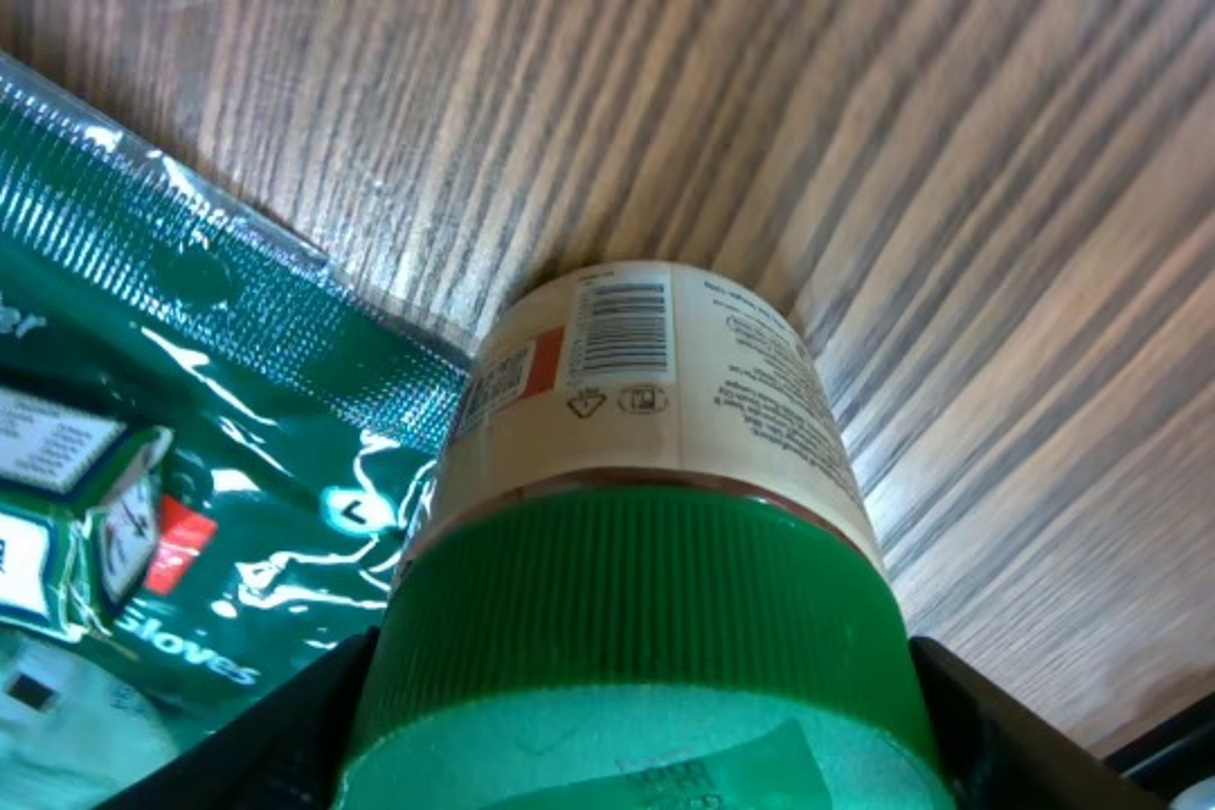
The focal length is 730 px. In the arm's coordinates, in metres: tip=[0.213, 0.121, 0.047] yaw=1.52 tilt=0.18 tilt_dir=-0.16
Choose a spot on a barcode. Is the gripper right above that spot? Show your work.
Barcode: pixel (622, 327)
Spot straight below the gripper: (651, 402)
Offset right in the picture ≈ -0.005 m
Offset up in the picture ≈ 0.032 m
Picture right, in the arm's axes = (cos(yaw), sin(yaw)) = (cos(1.52), sin(1.52)) = (0.051, 0.999)
Picture up, in the arm's axes = (-sin(yaw), cos(yaw)) = (-0.999, 0.051)
Move = offset right × picture right + offset up × picture up = -0.005 × (0.051, 0.999) + 0.032 × (-0.999, 0.051) = (-0.032, -0.003) m
Goal = tip + move = (0.213, 0.121) + (-0.032, -0.003) = (0.181, 0.118) m
Distance to move = √((-0.032)² + (-0.003)²) = 0.032 m
Lined up (within 0.02 m)? 0.032 ≥ 0.02, so no
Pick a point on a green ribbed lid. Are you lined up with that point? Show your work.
Green ribbed lid: pixel (640, 653)
Spot straight below the gripper: (651, 402)
Offset right in the picture ≈ 0.000 m
Offset up in the picture ≈ 0.028 m (measured in the arm's xy plane; from this camera angle, the point appears below the landing spot)
Picture right, in the arm's axes = (cos(yaw), sin(yaw)) = (cos(1.52), sin(1.52)) = (0.051, 0.999)
Picture up, in the arm's axes = (-sin(yaw), cos(yaw)) = (-0.999, 0.051)
Move = offset right × picture right + offset up × picture up = 0.000 × (0.051, 0.999) + 0.028 × (-0.999, 0.051) = (-0.028, 0.001) m
Goal = tip + move = (0.213, 0.121) + (-0.028, 0.001) = (0.185, 0.122) m
Distance to move = √((-0.028)² + 0.001²) = 0.028 m
Lined up (within 0.02 m)? 0.028 ≥ 0.02, so no
